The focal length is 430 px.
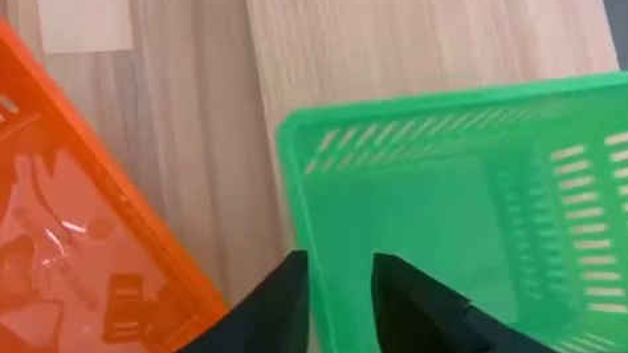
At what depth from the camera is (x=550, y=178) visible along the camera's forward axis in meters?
0.203

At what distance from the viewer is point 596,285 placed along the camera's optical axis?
19.1 centimetres

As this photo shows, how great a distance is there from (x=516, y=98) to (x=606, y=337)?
12.3cm

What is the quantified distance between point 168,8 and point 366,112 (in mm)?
151

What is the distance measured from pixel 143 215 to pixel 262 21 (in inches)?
5.31

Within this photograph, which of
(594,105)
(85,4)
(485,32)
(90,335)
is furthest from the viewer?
(485,32)

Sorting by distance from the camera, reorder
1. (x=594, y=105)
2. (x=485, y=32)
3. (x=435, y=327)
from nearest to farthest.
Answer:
(x=435, y=327)
(x=594, y=105)
(x=485, y=32)

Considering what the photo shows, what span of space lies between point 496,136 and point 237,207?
0.412 feet

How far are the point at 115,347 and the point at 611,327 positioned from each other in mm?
220

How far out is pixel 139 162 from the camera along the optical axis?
20.8 centimetres

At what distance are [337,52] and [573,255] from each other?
6.21 inches

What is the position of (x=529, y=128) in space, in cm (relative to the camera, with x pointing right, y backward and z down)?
(9.2, -18.5, -2.0)

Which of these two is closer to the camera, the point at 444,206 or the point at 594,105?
the point at 594,105

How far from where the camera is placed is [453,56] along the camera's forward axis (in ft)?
0.841

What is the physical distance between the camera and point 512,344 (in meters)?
0.061

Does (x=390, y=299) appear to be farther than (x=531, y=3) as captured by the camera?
No

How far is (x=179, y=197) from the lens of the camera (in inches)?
8.25

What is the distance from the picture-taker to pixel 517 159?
209 mm

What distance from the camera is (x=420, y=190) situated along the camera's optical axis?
20.4 centimetres

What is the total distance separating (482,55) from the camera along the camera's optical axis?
259mm

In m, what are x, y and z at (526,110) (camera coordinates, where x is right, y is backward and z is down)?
(0.078, -0.160, -0.024)

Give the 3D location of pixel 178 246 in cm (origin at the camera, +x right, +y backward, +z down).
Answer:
(-4.9, -15.4, 2.5)

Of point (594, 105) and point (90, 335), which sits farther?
point (90, 335)
